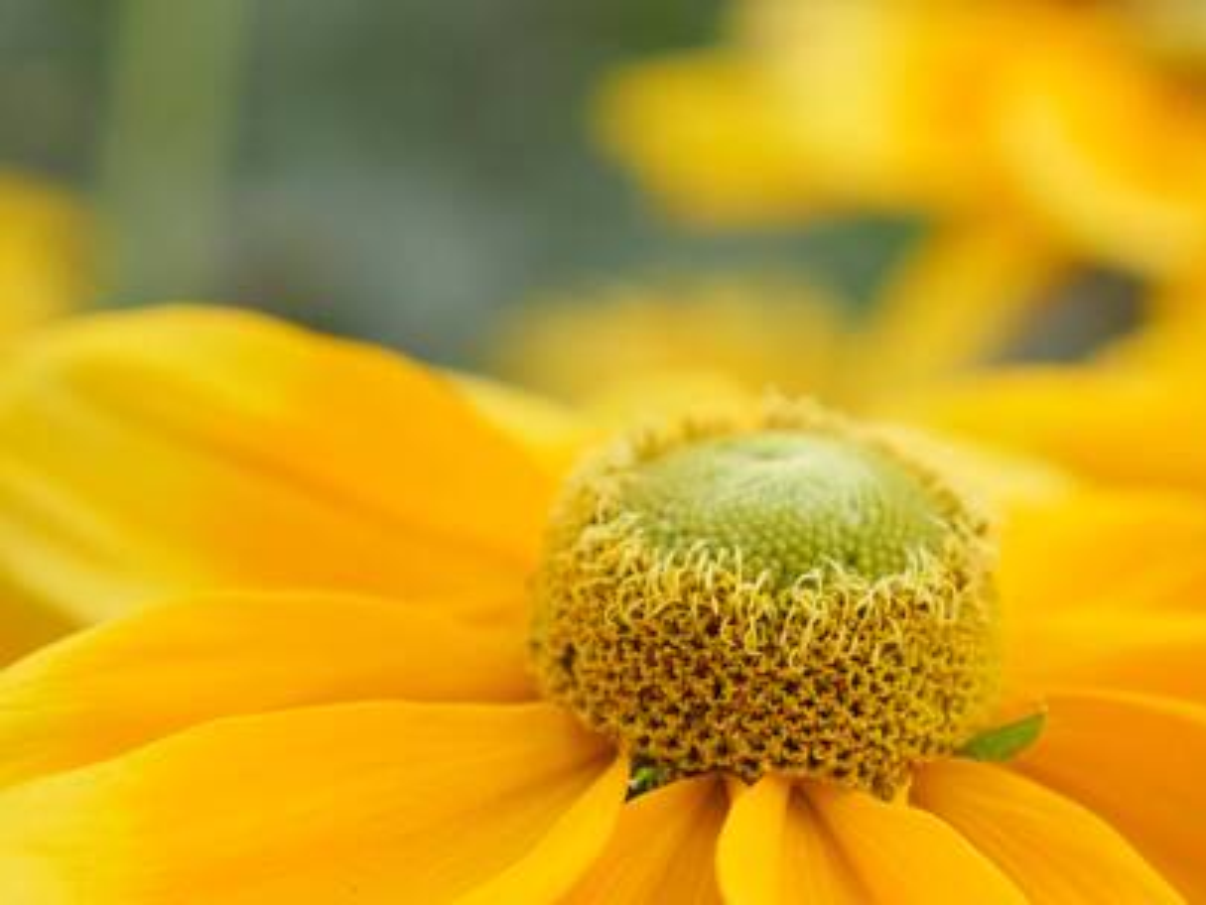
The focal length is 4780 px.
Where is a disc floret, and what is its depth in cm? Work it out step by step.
Location: (766, 602)
Endpoints: (540, 573), (993, 632)
Apparent size = √((993 - 540)² + (632 - 573)²) = 457 px
True size ≈ 1.9 cm
Distance from the camera = focal length · true size / apparent size = 4780 · 1.9 / 457 = 19.9 cm
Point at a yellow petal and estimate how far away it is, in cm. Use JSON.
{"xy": [1130, 412], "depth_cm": 24.3}
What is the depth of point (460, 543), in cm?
21.9
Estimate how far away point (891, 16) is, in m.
0.337
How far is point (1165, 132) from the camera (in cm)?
32.4
